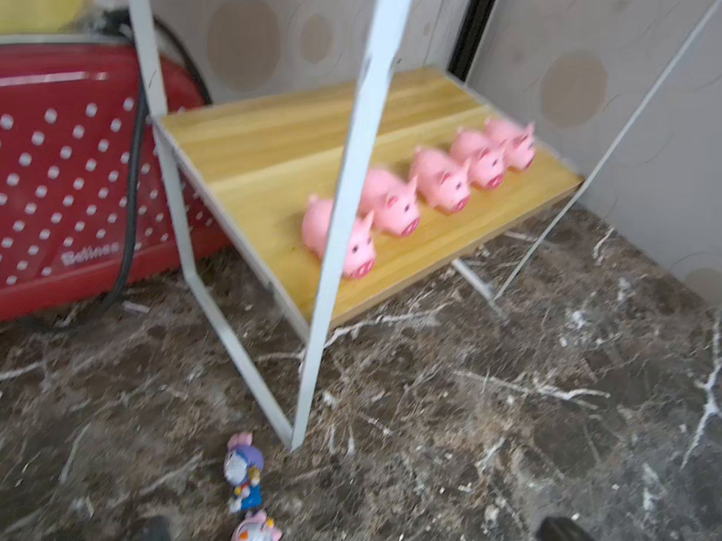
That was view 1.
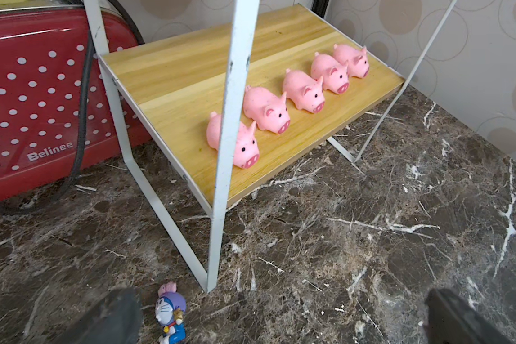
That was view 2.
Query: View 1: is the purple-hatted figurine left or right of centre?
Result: left
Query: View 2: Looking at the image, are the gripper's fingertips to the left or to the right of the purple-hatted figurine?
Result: right
